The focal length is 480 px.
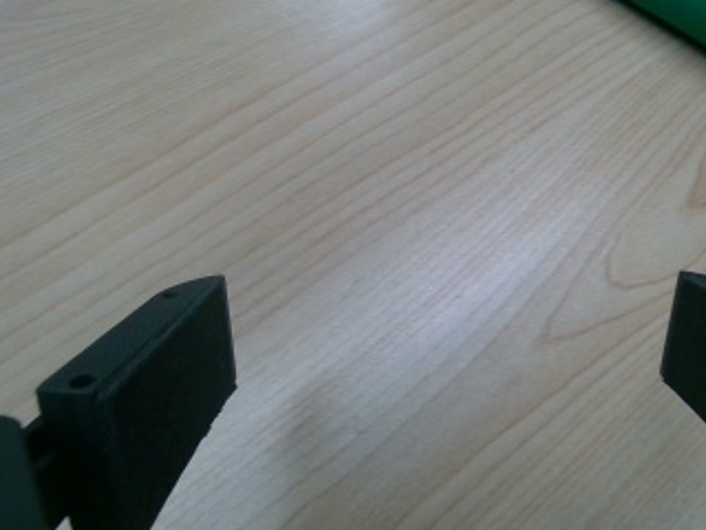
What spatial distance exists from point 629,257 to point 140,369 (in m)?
0.14

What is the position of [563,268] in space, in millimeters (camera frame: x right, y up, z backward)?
(65, -1, -143)

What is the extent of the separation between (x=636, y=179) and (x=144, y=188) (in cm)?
16.7

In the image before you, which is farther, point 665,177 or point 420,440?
point 665,177

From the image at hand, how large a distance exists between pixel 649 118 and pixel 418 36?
9.4 cm

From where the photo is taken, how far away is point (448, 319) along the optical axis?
0.14m

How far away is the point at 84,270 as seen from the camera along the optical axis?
0.16m

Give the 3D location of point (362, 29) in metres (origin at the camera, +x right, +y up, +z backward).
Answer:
(0.004, 0.096, -0.195)

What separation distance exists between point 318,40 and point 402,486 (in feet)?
0.55

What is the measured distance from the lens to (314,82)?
0.604 feet

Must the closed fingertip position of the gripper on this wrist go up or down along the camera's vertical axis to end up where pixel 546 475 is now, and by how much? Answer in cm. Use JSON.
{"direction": "down", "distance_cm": 4.7}

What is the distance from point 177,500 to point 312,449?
36mm

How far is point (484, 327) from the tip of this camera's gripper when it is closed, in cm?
3.3

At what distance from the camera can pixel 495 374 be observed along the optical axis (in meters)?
0.13

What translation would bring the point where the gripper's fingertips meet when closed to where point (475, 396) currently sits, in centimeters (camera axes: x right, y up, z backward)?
(1.4, -2.9, -1.7)

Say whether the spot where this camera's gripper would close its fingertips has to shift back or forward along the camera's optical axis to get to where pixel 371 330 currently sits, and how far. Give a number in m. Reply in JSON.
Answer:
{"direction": "forward", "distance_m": 0.028}

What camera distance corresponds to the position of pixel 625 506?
0.374ft

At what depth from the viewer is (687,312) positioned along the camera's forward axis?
8.3 centimetres

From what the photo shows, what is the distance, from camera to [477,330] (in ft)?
0.45

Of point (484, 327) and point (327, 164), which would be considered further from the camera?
point (327, 164)

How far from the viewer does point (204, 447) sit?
0.13 m

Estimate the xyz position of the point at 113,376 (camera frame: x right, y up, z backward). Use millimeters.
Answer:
(-30, -14, -64)

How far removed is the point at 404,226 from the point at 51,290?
111 millimetres

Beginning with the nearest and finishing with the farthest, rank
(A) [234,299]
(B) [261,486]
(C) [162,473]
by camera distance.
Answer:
(C) [162,473], (B) [261,486], (A) [234,299]

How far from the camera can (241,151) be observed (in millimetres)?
173

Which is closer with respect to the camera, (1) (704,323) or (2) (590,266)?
(1) (704,323)

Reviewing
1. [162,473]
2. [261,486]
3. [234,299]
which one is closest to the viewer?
[162,473]
